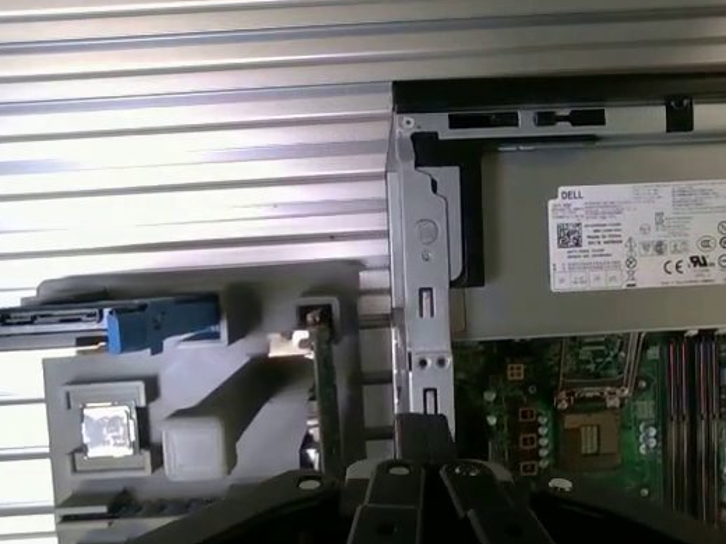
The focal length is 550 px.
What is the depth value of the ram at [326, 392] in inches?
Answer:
12.3 in
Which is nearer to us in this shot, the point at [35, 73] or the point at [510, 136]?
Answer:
the point at [510, 136]
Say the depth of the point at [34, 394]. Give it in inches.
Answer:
15.2 in
